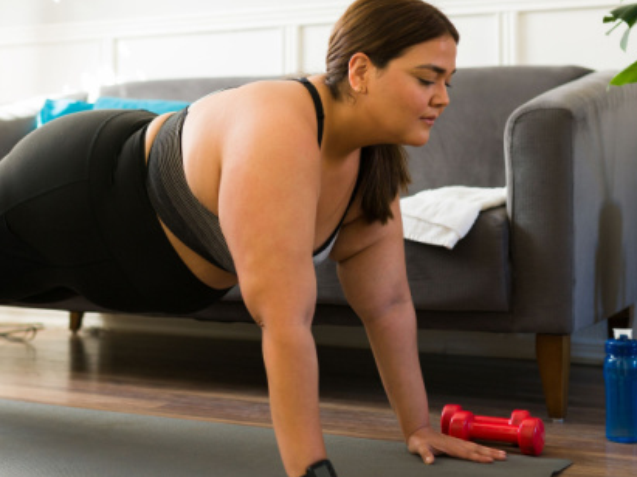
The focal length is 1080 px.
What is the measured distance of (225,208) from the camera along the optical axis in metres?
1.56

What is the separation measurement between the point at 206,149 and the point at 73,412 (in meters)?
0.92

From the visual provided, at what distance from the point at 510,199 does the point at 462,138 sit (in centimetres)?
72

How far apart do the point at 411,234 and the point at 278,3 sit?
4.64ft

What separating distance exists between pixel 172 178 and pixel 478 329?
93cm

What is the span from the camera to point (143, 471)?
1.80 meters

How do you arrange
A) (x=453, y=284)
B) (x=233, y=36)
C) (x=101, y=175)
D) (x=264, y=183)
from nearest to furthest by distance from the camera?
1. (x=264, y=183)
2. (x=101, y=175)
3. (x=453, y=284)
4. (x=233, y=36)

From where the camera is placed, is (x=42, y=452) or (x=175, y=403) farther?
(x=175, y=403)

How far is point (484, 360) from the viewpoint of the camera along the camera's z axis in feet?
10.3

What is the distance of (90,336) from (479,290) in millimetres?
1705

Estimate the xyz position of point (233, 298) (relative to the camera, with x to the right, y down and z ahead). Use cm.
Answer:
(-20, 14, 255)

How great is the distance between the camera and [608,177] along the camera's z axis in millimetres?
2577

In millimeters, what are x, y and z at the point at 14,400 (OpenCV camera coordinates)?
(-705, 376, 2457)

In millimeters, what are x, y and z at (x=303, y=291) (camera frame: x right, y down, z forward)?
(-22, 76, 1537)

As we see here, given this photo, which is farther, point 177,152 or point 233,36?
point 233,36

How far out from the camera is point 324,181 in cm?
175

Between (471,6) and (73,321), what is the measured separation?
5.49 feet

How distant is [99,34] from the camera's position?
376 cm

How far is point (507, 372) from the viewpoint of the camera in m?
2.93

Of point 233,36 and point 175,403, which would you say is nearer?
point 175,403

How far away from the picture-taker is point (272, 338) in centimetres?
152

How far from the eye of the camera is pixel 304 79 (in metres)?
1.72

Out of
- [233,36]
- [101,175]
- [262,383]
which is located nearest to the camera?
[101,175]
